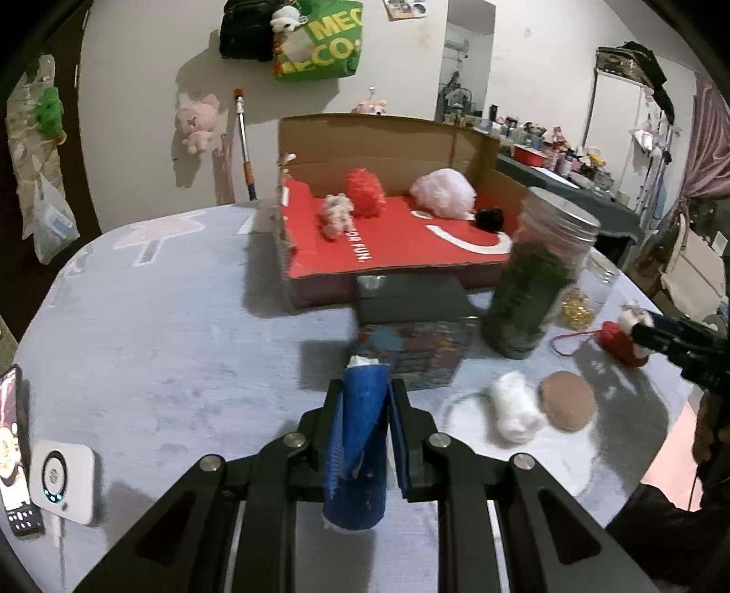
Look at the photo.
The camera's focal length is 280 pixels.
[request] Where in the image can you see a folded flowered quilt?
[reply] folded flowered quilt not found
[request] Does point x=404, y=391 or the table near x=159, y=342 sit farther from the camera?
[reply] the table near x=159, y=342
